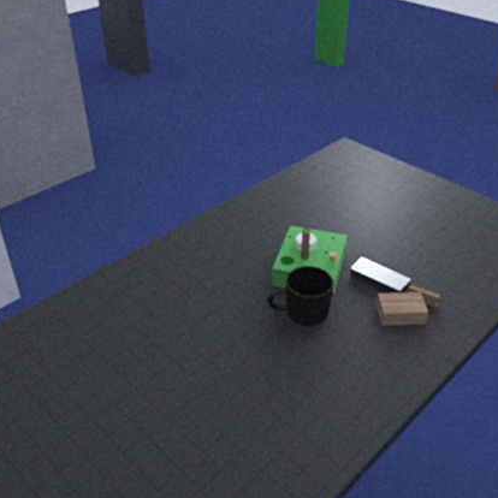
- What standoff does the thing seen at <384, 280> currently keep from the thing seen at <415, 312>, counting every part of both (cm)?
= 1.3
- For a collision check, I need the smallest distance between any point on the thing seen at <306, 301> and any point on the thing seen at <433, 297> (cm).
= 15.2
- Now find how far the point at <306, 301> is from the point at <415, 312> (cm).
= 19.7
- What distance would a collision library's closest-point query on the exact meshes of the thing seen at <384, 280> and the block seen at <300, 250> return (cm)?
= 2.1
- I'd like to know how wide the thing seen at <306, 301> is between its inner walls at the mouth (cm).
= 7.9
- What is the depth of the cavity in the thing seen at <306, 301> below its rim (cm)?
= 7.1
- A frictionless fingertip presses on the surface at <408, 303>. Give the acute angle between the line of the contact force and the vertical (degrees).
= 0
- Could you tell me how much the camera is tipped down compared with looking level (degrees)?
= 38
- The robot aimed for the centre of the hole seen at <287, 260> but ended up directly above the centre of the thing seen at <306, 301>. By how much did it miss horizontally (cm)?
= 10.0
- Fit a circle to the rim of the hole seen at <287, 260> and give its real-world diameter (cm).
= 2.8
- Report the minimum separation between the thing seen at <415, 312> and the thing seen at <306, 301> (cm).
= 8.8
